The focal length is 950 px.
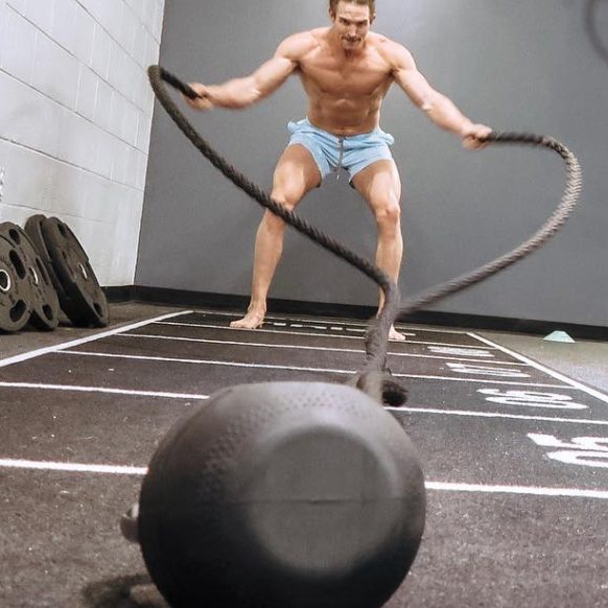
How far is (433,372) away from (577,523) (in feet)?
6.69

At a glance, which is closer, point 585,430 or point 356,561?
point 356,561

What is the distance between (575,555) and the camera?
130 cm

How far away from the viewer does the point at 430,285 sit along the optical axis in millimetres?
6347

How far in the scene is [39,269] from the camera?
3955mm

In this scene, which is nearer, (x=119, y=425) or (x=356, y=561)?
(x=356, y=561)

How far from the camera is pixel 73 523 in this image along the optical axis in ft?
4.23

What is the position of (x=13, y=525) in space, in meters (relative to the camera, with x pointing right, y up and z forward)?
(-0.38, -0.29, 1.26)

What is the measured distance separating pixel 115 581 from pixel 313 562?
342mm

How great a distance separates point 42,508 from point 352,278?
5.05 metres

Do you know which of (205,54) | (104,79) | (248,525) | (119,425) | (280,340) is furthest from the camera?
(205,54)

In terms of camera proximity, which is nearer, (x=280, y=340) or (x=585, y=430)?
(x=585, y=430)

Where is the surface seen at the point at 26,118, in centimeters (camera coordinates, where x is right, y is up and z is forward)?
(-114, 77, 393)

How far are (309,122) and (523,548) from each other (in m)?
3.76

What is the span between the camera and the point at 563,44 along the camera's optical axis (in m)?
6.47

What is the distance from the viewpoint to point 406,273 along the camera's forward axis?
6.35m

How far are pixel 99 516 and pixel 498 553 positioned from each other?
552 millimetres

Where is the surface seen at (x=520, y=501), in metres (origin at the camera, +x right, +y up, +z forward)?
(0.37, -0.33, 1.60)

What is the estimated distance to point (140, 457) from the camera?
1743 mm

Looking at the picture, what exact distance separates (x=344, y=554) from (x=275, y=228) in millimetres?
4174

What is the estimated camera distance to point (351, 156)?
486cm

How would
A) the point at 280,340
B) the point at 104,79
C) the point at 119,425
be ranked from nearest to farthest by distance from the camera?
the point at 119,425, the point at 280,340, the point at 104,79

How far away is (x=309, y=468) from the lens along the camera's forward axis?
0.84m
